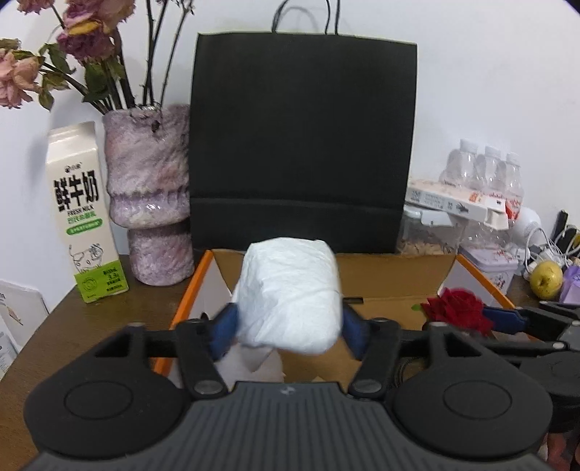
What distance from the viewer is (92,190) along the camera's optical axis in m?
0.260

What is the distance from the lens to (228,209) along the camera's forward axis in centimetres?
30.7

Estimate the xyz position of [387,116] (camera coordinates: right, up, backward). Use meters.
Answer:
(0.108, 0.136, -0.259)

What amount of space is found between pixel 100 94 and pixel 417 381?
383mm

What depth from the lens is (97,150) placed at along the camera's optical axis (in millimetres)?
249

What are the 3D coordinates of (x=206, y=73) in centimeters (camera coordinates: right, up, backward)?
(-9.1, 18.5, -24.7)

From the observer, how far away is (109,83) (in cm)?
22.7

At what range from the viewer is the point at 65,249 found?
255 millimetres

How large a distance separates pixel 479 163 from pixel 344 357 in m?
0.403

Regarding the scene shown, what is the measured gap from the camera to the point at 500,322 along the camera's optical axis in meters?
0.147

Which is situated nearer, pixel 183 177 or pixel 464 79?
pixel 183 177

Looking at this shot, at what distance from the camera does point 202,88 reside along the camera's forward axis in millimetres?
253

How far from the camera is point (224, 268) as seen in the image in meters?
0.314

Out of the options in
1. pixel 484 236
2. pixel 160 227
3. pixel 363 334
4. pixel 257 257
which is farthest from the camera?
pixel 484 236

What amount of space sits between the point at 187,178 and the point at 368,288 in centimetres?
26.6

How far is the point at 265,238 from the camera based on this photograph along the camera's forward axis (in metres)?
0.320

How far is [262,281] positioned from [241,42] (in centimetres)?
26.3

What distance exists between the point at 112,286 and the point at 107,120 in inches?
8.63

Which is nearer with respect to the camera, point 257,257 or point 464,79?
point 257,257

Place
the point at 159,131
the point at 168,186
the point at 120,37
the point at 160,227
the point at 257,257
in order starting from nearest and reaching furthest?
1. the point at 257,257
2. the point at 120,37
3. the point at 159,131
4. the point at 168,186
5. the point at 160,227

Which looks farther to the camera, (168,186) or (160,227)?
(160,227)

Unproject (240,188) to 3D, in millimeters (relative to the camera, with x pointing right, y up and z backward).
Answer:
(-54, 59, -300)

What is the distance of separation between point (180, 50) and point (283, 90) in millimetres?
214
